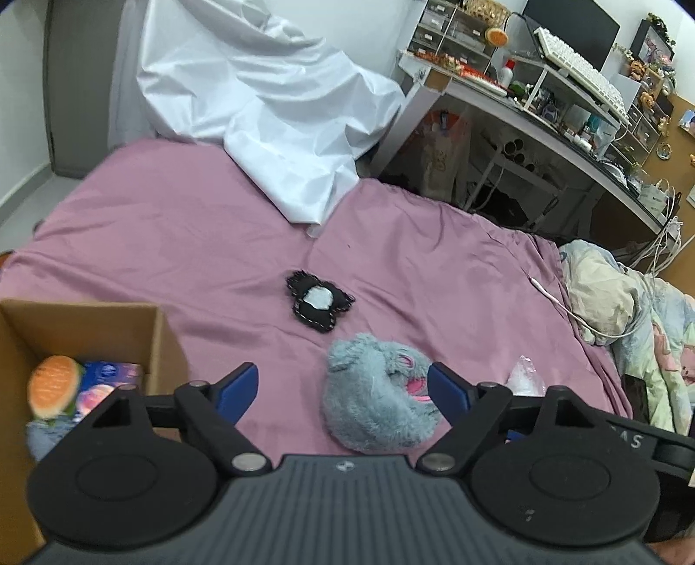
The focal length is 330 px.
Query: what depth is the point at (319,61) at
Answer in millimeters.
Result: It's 676 mm away.
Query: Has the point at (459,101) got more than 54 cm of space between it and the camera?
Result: yes
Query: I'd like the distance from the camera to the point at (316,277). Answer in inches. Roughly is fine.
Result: Close to 13 in.
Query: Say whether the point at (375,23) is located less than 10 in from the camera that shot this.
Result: no
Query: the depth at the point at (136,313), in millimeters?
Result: Its depth is about 174 mm.
